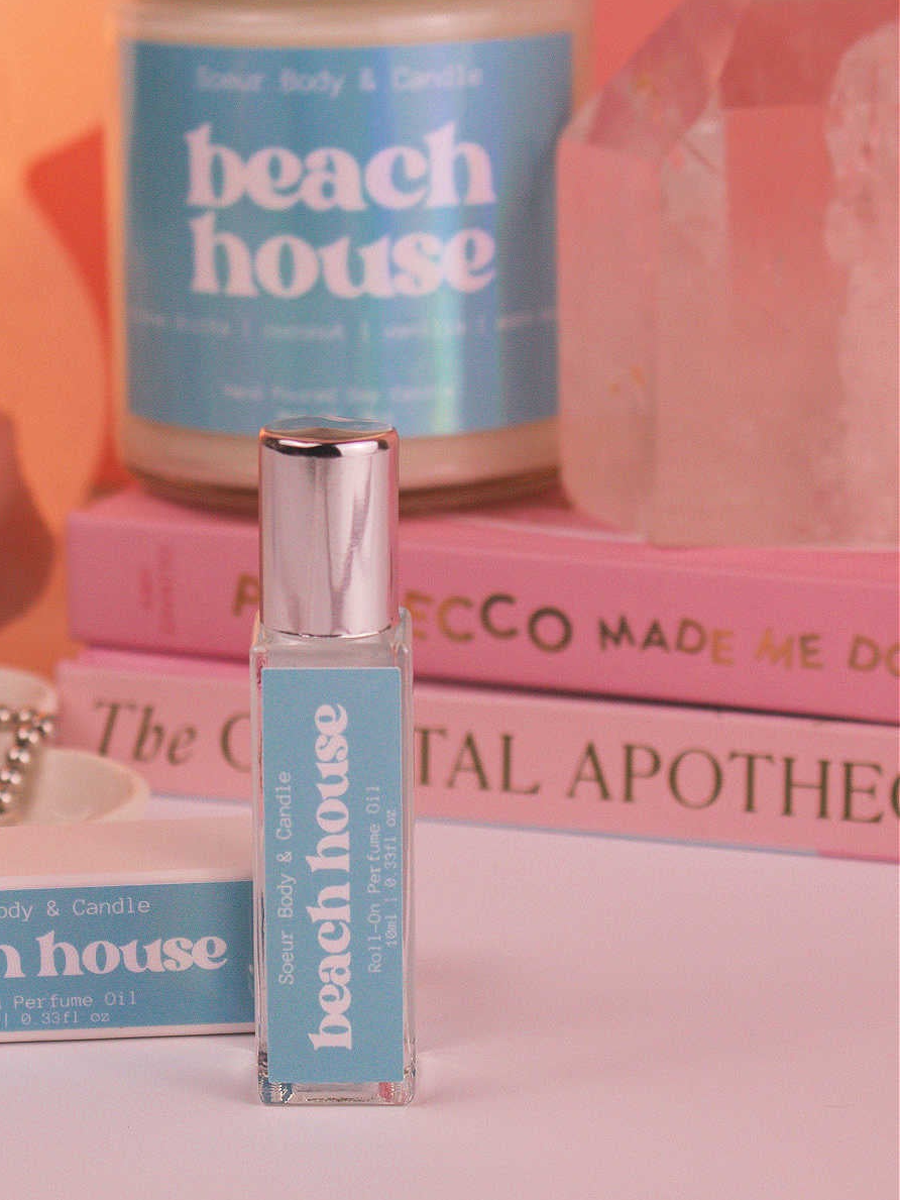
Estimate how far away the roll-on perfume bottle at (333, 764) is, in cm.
57.0
